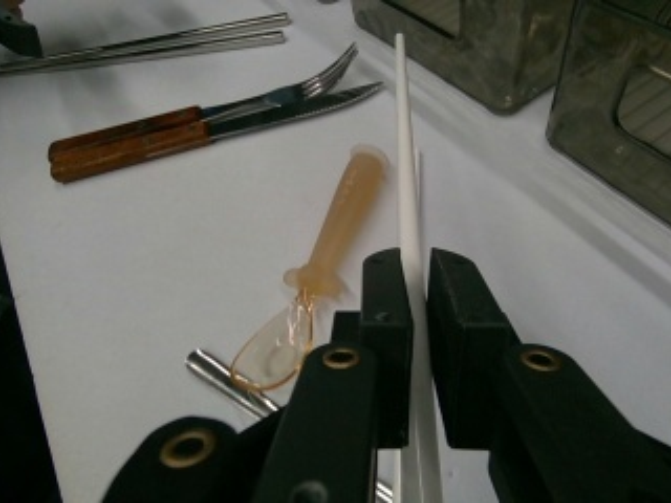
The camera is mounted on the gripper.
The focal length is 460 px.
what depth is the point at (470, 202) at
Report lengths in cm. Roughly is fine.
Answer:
Roughly 21cm.
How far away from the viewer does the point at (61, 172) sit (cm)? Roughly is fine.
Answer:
Around 28cm.
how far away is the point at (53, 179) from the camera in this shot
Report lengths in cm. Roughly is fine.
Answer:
About 29cm from the camera.
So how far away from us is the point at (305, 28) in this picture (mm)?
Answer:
It's roughly 333mm from the lens.
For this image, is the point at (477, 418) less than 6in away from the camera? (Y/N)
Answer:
Y.
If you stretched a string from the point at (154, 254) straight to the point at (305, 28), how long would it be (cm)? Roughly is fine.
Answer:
Roughly 20cm.
